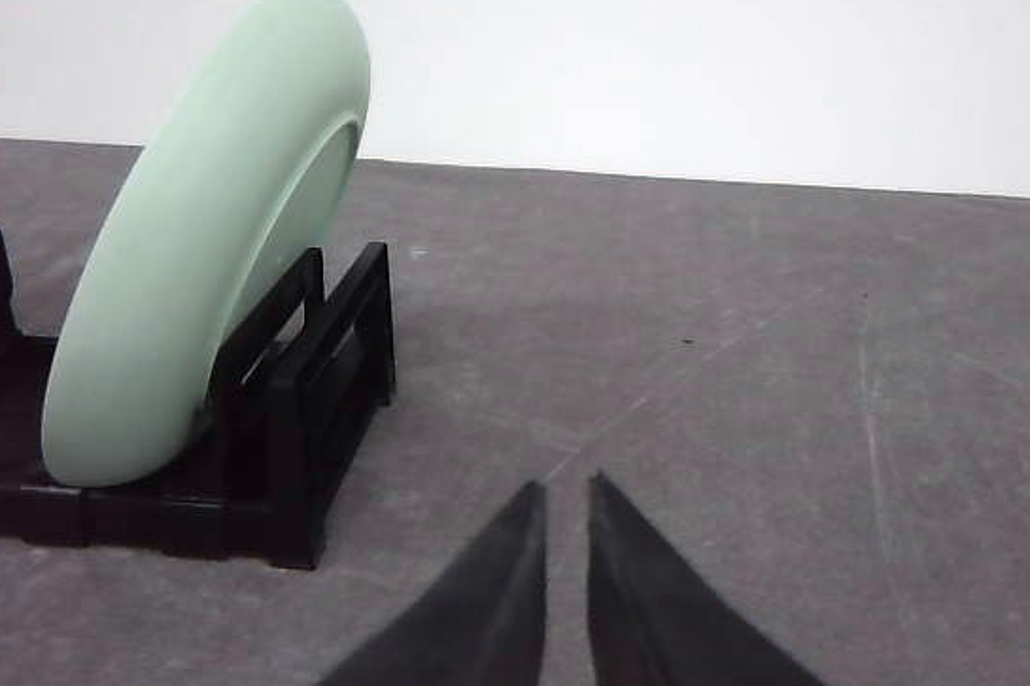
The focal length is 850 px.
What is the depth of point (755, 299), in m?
0.519
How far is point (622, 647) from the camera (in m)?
0.090
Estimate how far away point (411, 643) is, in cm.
8.0
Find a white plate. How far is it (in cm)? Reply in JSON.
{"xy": [237, 188], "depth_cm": 24.0}
